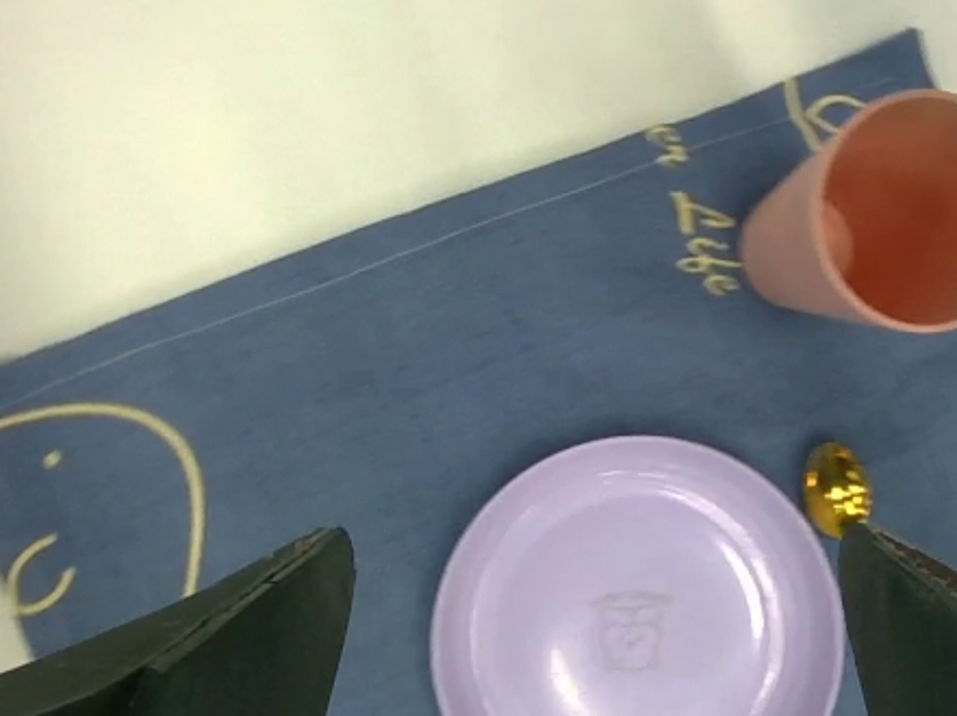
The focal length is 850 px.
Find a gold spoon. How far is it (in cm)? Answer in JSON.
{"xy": [834, 478], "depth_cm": 43.1}
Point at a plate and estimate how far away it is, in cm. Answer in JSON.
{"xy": [636, 615], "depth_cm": 43.0}
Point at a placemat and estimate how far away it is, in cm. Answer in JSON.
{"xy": [363, 382], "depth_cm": 42.5}
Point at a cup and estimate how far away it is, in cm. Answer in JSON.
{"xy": [877, 235], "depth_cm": 39.7}
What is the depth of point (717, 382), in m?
0.441
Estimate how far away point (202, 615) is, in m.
0.101
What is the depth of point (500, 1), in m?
0.446
